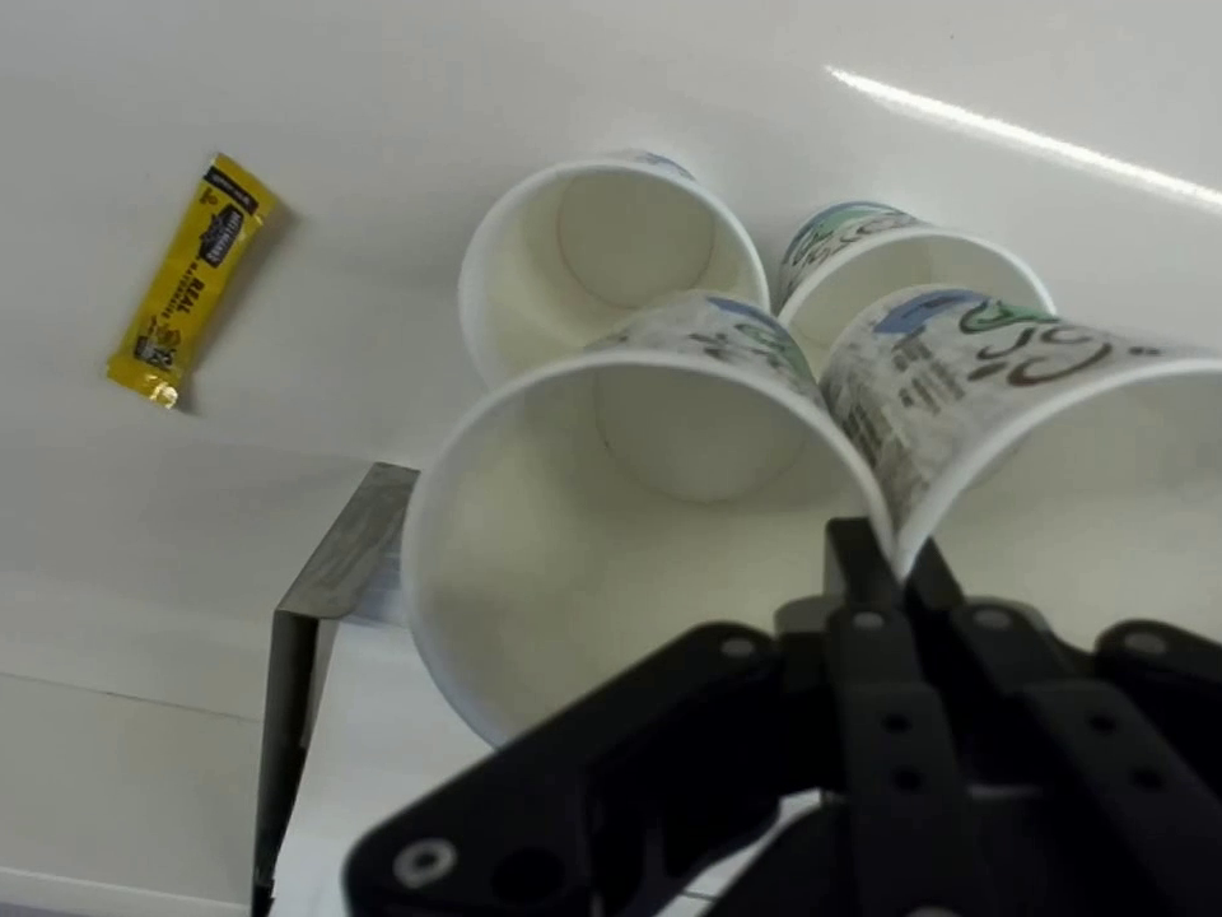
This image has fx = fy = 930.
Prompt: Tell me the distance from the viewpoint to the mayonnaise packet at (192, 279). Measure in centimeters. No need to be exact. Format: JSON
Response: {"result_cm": 36}

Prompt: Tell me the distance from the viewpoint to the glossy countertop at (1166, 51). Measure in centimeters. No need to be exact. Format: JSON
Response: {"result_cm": 34}

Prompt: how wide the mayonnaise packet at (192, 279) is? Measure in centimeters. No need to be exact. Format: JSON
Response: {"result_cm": 3}

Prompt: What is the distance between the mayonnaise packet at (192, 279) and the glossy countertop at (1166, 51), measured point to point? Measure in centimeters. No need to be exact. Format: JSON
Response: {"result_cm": 37}

